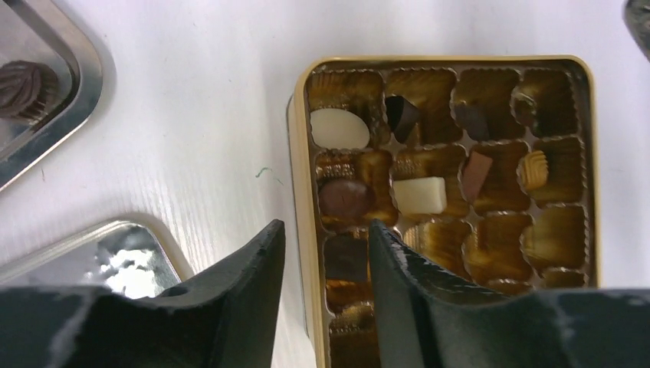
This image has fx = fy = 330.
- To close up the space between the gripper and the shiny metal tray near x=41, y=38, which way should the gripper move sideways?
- Left.
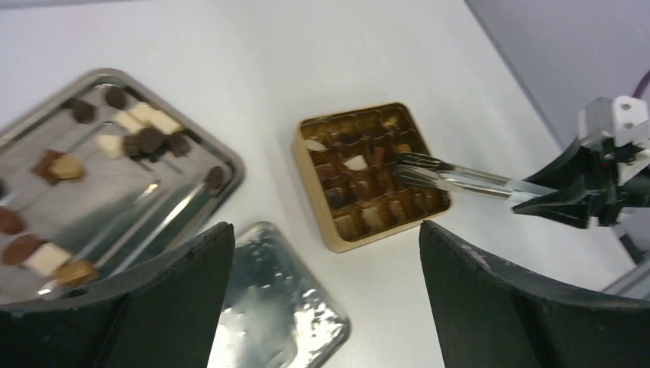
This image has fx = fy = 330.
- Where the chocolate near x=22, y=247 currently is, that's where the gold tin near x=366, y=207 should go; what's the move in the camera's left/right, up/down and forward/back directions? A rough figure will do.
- Left by 38 cm, down by 4 cm, back by 9 cm.
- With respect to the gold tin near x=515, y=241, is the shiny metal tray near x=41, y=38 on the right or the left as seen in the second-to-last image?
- Left.
